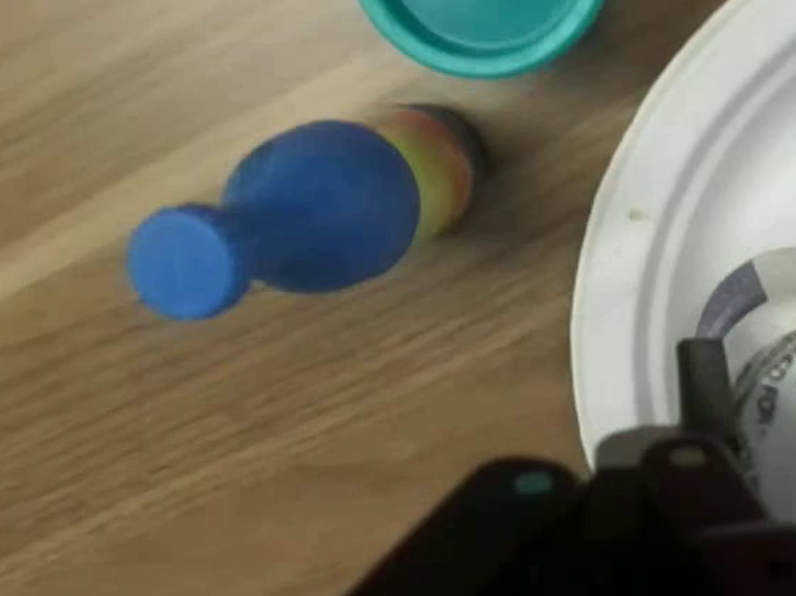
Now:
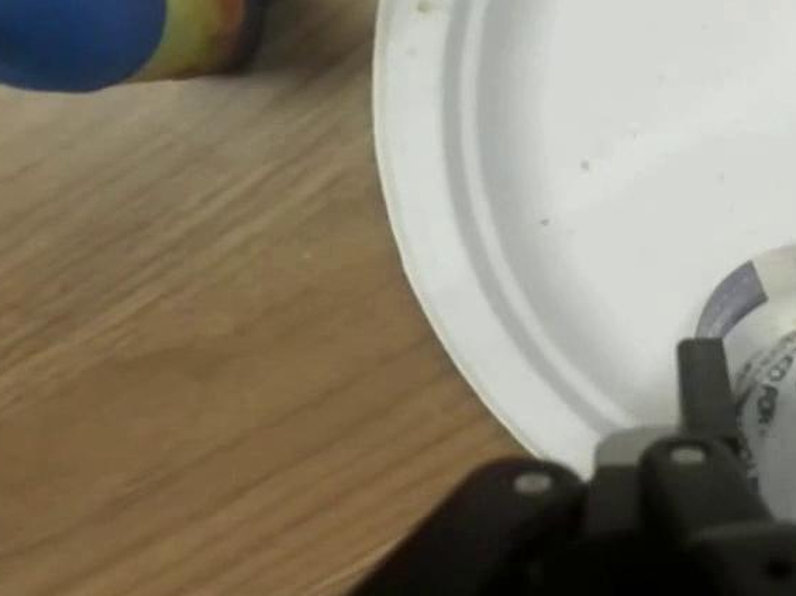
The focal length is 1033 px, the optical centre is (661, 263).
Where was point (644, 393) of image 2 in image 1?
hidden
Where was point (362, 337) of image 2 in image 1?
hidden
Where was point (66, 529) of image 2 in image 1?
out of view
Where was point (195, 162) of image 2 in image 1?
[402, 306]
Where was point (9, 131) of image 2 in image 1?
hidden
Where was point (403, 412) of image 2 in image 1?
hidden
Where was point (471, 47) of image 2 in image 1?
[670, 248]
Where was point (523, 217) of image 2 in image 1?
hidden
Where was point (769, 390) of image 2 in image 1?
moved
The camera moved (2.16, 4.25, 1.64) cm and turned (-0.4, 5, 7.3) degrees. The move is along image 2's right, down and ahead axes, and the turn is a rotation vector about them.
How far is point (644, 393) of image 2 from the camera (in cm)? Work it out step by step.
Match in image 1: hidden, so can't triangulate
Depth by eye: about 25.2 cm
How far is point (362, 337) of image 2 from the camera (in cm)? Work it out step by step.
Match in image 1: hidden, so can't triangulate
Depth by eye: about 25.2 cm
